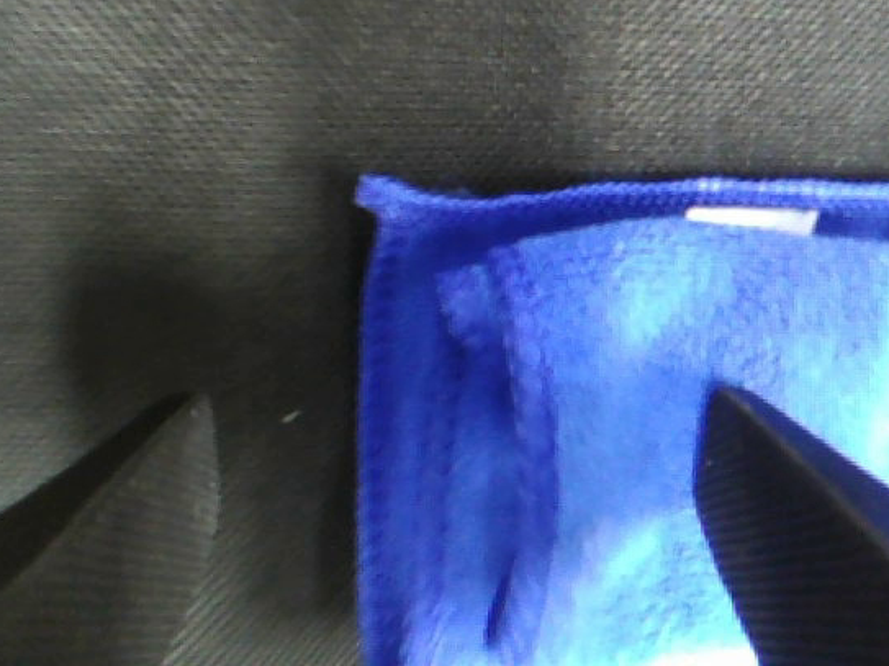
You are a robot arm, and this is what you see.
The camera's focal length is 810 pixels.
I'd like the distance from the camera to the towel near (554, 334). 131 mm.
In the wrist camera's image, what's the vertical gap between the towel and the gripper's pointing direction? 11 mm up.
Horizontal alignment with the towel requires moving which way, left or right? Right.
